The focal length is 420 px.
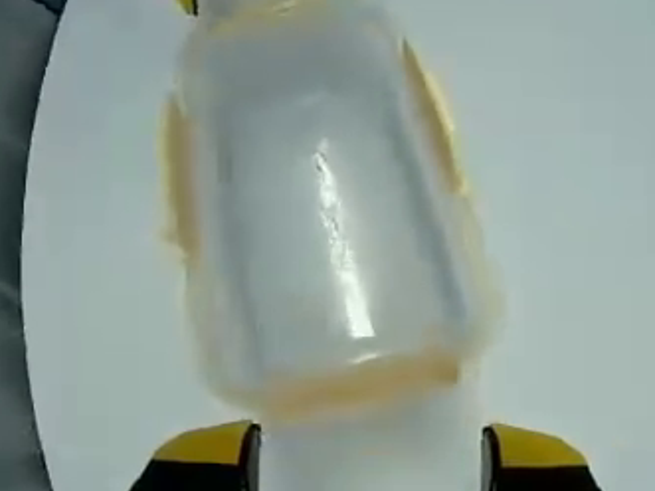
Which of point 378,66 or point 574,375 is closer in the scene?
point 574,375

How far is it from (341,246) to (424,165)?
6.6cm

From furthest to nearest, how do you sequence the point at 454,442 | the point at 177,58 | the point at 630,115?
the point at 177,58 > the point at 630,115 > the point at 454,442

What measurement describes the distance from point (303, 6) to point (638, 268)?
0.29 metres

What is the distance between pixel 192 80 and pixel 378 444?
0.25 metres

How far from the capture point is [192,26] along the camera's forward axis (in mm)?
278

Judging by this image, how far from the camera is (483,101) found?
0.24 metres

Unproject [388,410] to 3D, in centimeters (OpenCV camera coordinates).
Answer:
(2.9, 8.2, 19.4)

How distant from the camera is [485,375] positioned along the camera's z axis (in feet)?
0.63

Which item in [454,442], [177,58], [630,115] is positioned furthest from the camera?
[177,58]

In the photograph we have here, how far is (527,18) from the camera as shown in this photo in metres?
0.25

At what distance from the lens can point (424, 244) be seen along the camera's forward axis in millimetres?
215

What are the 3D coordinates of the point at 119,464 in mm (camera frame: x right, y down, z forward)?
(-123, 127, 197)

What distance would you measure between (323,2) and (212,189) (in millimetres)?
162

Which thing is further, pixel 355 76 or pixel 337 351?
pixel 355 76

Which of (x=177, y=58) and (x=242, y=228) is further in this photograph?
(x=177, y=58)

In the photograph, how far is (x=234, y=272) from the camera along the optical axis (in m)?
0.22

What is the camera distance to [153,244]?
23.1cm

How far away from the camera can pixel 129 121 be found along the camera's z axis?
0.26 m

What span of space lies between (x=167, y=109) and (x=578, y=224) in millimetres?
270

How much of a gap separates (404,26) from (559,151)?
0.444 ft

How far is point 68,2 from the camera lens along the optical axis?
1.048ft

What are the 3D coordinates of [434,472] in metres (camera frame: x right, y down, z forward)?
(0.051, 0.115, 0.182)
